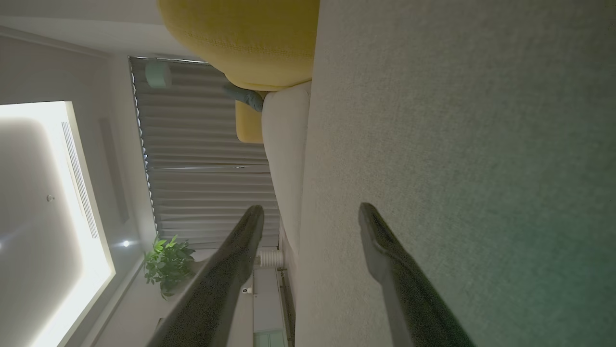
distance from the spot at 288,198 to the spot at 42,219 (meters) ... 2.84
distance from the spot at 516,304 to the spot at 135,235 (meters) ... 4.98
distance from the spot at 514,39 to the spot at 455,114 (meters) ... 0.03
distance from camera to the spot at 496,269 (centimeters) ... 10
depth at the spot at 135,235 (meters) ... 3.99
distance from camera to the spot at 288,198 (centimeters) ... 77
